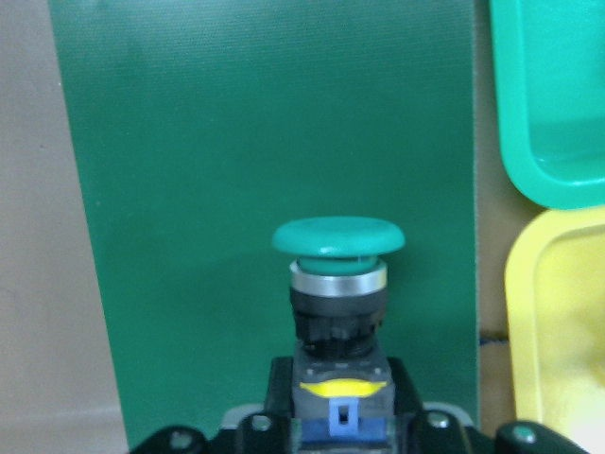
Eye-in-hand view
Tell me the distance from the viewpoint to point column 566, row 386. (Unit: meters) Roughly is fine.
0.26
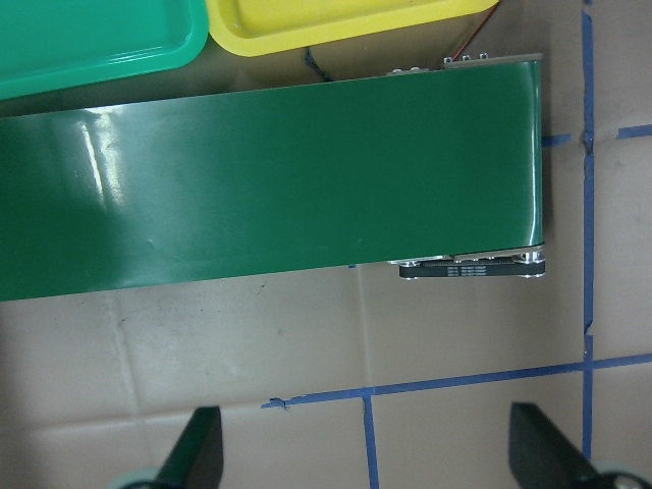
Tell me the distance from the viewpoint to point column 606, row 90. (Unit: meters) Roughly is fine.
0.44
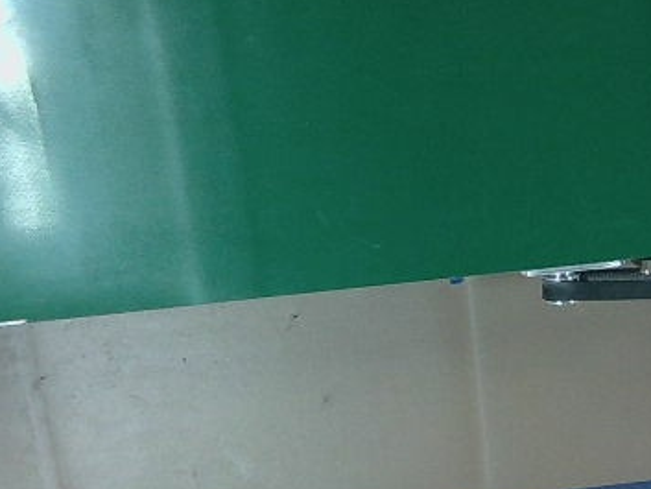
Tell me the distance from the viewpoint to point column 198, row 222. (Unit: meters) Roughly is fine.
0.40
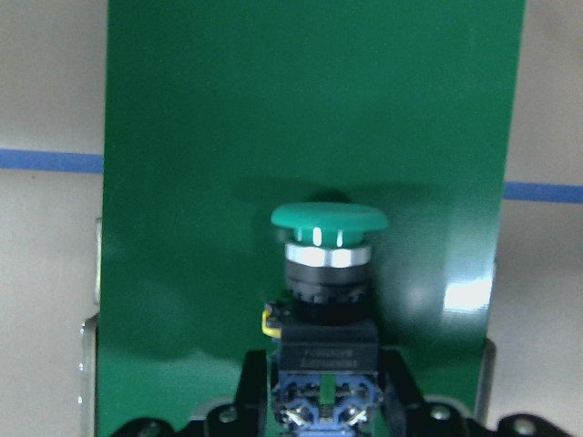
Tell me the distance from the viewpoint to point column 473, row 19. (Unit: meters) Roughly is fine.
0.15
